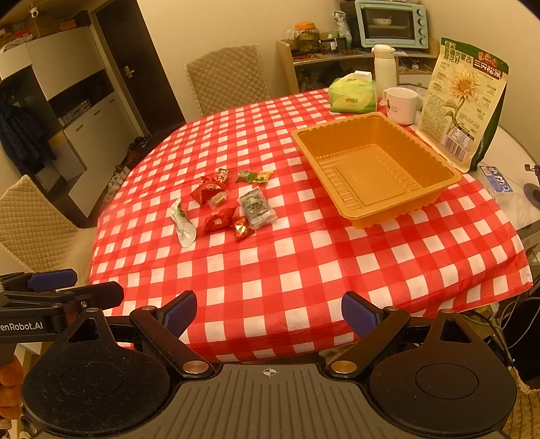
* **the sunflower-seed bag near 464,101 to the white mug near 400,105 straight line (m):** 0.184
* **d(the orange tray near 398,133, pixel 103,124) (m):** 2.981
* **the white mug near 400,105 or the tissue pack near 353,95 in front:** white mug
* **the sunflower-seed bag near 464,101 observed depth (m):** 0.340
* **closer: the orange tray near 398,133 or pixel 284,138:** orange tray near 398,133
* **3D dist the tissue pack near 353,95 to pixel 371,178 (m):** 0.316
